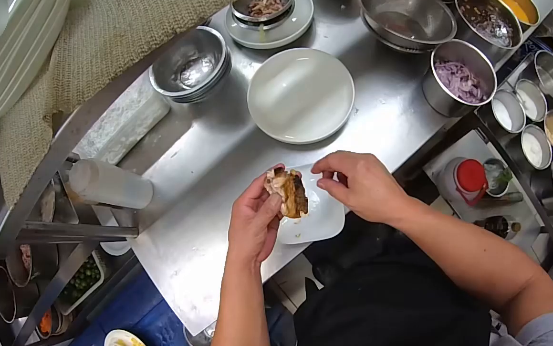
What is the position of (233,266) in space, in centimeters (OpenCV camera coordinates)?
(-6.2, 13.3, 40.1)

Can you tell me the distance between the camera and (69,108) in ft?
0.776

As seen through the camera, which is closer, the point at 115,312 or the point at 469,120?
the point at 469,120

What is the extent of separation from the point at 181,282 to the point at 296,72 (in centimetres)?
53.4

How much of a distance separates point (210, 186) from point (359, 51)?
1.595ft

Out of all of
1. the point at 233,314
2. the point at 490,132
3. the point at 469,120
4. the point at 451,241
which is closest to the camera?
the point at 451,241

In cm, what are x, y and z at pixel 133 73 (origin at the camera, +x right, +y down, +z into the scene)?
(-14.7, -10.5, 26.3)

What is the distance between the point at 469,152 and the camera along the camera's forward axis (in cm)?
115.9

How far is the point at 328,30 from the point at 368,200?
0.522 meters

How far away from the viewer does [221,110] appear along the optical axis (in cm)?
69.6

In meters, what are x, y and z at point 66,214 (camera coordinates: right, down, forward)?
(-0.521, 0.089, 0.581)

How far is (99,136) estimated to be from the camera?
0.720m

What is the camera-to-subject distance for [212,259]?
24.07 inches

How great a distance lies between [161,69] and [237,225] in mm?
419

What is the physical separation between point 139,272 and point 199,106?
62.6 centimetres

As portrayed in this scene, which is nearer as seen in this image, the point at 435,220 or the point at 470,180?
the point at 435,220

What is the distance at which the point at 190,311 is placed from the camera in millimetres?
594

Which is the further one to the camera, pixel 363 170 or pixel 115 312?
pixel 115 312

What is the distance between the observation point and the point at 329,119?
599 mm

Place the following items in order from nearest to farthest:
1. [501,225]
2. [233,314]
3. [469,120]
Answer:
1. [233,314]
2. [469,120]
3. [501,225]

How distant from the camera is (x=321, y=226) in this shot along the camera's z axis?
0.556 m

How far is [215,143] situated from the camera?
0.660 metres

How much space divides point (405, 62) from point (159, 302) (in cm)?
108.9
